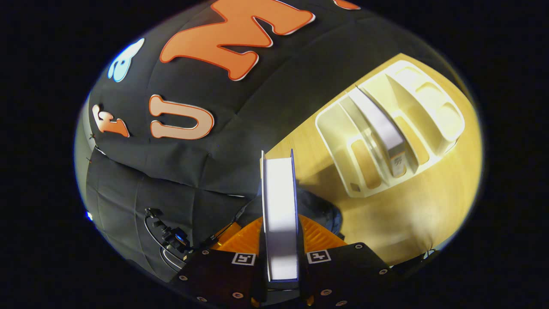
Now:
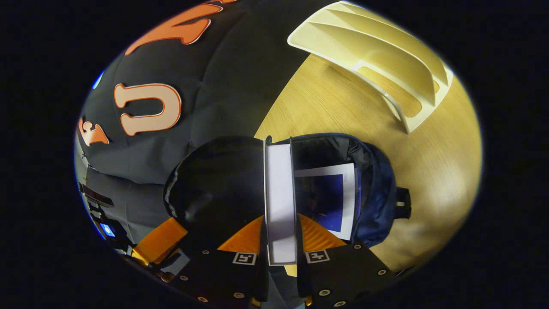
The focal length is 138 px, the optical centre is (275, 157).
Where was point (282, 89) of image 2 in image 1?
[295, 127]
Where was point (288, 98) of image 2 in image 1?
[298, 139]
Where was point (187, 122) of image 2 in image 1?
[211, 138]
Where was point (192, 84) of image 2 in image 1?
[227, 114]
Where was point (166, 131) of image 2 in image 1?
[190, 140]
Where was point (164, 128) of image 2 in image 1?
[190, 138]
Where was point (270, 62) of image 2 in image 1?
[293, 109]
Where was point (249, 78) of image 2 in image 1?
[273, 118]
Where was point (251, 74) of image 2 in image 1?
[276, 115]
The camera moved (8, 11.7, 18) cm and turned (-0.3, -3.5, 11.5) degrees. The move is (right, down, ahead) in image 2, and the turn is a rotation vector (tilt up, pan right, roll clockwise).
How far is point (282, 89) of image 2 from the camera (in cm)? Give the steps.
In image 1: (295, 127)
Lens distortion: too large to triangulate
Depth by eye ≈ 50.5 cm
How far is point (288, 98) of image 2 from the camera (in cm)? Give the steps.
In image 1: (298, 139)
Lens distortion: too large to triangulate
Depth by eye ≈ 46.8 cm
